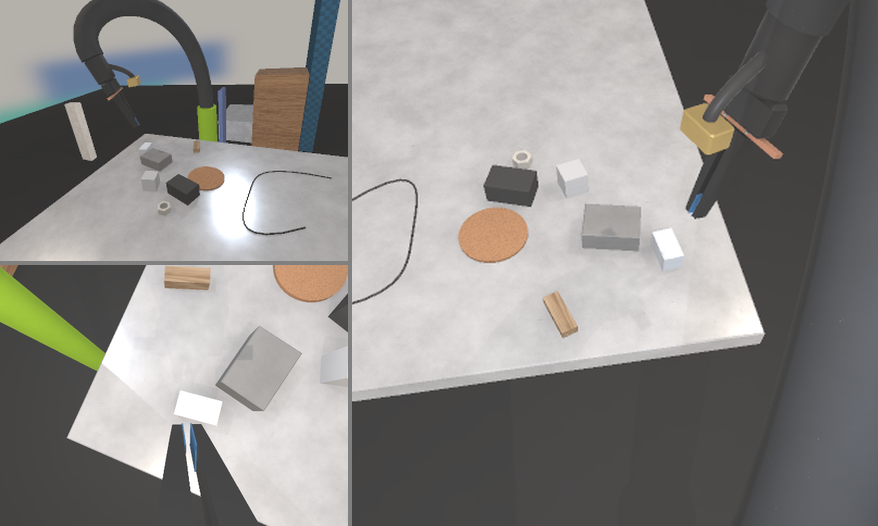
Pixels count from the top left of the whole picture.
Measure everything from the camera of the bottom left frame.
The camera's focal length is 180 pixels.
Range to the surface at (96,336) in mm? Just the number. 1058
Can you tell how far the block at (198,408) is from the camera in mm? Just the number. 186
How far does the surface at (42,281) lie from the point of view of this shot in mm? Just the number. 1093
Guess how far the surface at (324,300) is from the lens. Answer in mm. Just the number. 222
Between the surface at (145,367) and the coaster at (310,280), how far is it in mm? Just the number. 233
